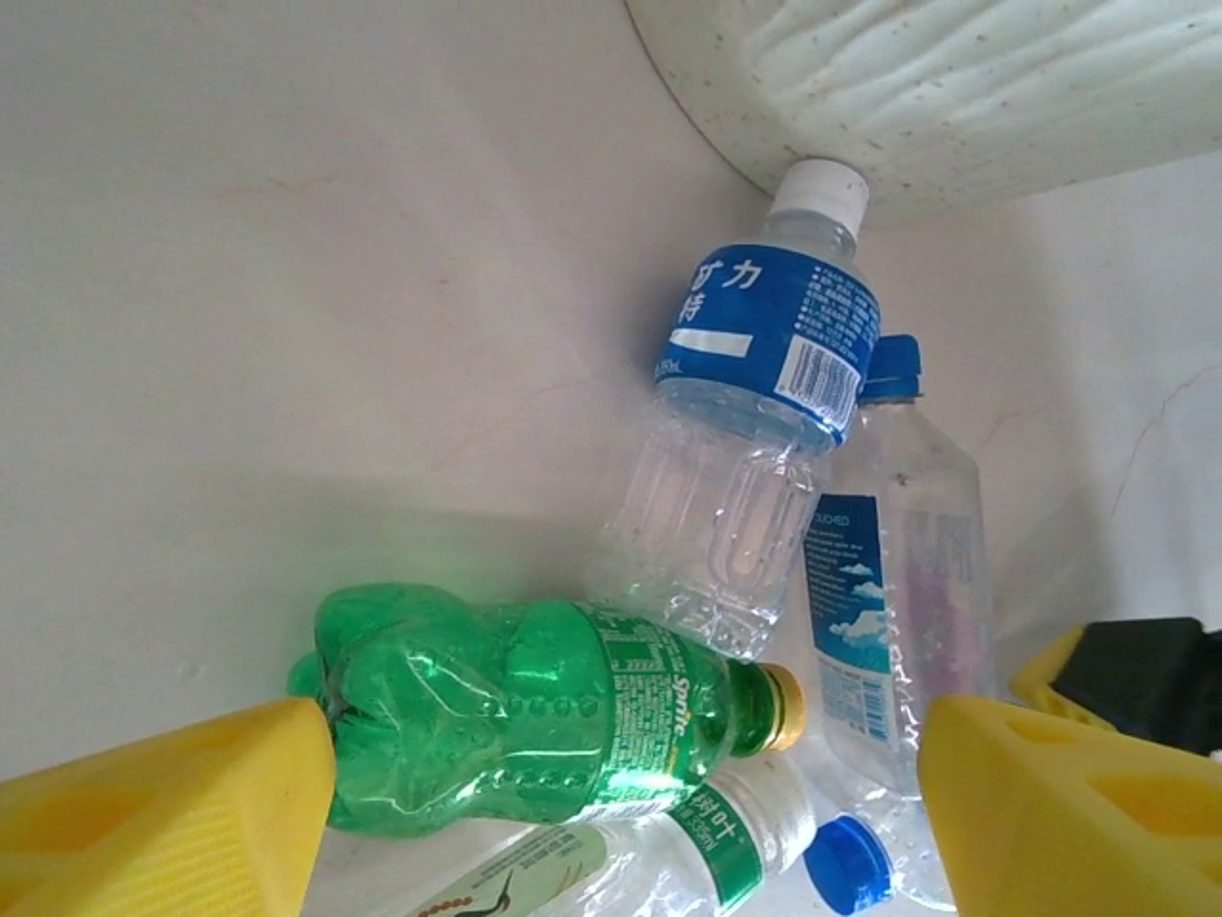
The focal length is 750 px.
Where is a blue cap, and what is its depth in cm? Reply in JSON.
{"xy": [846, 858], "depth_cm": 27.1}
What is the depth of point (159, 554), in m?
0.20
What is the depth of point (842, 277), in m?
0.22
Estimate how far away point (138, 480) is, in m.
0.19
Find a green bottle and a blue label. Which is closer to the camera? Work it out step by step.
Green bottle: at (531, 711), depth ≈ 18.1 cm
Blue label: at (774, 323), depth ≈ 21.6 cm
Compare the depths: 18.1 < 21.6
Answer: green bottle
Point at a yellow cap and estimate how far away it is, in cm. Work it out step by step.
Location: (791, 702)
Endpoints: (784, 667), (784, 749)
Span in pixels = 749 - 667 = 82 px
Real span ≈ 2.7 cm
Depth = focal length · real span / span in pixels = 750 · 2.7 / 82 = 24.7 cm
